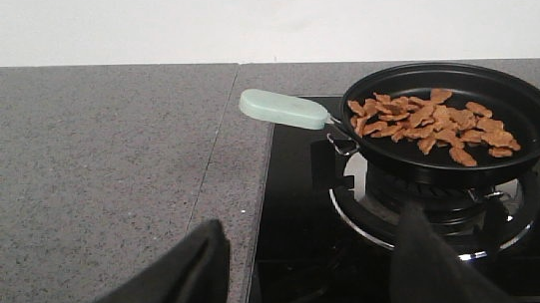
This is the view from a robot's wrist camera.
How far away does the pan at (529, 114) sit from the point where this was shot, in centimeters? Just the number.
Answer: 41
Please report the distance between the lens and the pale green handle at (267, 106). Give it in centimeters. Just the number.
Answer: 34
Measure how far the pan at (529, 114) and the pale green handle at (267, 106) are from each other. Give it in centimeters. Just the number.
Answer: 22
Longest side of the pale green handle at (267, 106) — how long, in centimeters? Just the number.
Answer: 7
